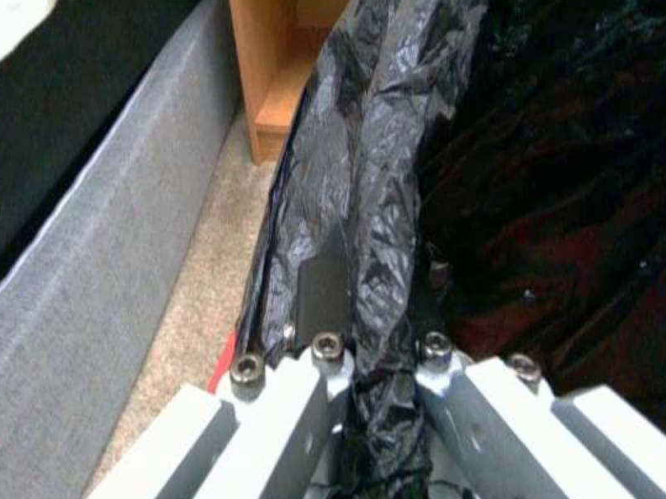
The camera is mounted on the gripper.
> please estimate depth for the surface at (154, 290)
Use inches. Tell me briefly.
That's 20.1 inches.
> Need the farther of the surface at (112, 240) and the surface at (151, 366) from the camera. Tell me briefly.
The surface at (151, 366) sits farther back.
> In this picture, how far from the camera is the surface at (533, 470)? Use inches. Tell me briefly.
Roughly 2.6 inches from the viewpoint.
> What is the distance between the camera and the surface at (289, 46)? Use inches. Tell me briefly.
It's about 32.7 inches away.
> In this picture, how far from the camera is the surface at (387, 465)? Use inches. Tell me briefly.
It's 3.6 inches away.
> Find the depth of the surface at (169, 67). Use inches. Tell me briefly.
Maybe 22.4 inches.
> Find the real distance, not the image one, between the surface at (112, 240) and the surface at (387, 465). Use inches. Tell me briefly.
Straight line: 16.7 inches.
> Could you work out the distance between the surface at (151, 366) and the surface at (533, 470)? Use inches. Tell me briefly.
Around 20.4 inches.
